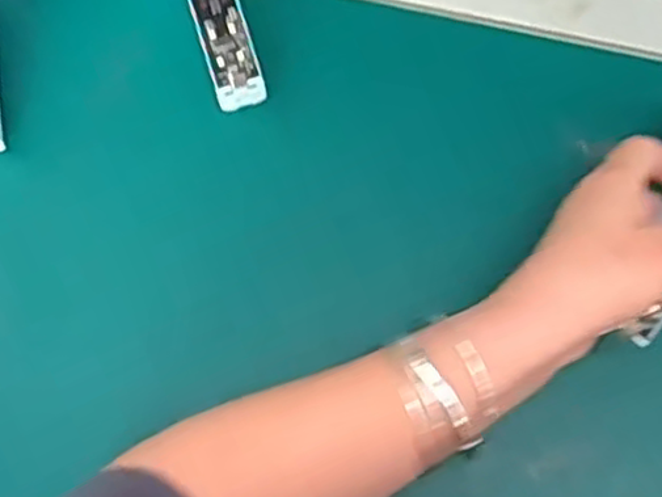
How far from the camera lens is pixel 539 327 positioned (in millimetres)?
367

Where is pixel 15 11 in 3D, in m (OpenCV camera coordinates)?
(-0.189, -0.142, 0.507)

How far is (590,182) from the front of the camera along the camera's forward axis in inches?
16.05

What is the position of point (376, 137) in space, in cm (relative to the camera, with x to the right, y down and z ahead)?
(2.8, -7.0, 53.6)

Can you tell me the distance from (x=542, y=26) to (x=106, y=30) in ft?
0.849

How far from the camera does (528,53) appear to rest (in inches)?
19.72

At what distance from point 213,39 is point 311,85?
0.088 m

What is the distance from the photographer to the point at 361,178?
54.4 centimetres

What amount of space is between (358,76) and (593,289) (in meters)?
0.222

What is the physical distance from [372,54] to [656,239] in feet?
0.726

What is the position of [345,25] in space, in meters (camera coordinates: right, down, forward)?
(0.008, -0.134, 0.514)

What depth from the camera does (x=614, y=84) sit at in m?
0.492

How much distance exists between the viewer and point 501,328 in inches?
14.44

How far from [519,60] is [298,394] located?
25.5 centimetres

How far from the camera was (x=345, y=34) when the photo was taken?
51.6 centimetres

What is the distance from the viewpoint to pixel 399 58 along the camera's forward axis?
0.518m

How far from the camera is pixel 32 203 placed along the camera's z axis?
1.716ft

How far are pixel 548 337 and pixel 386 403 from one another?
2.98 inches
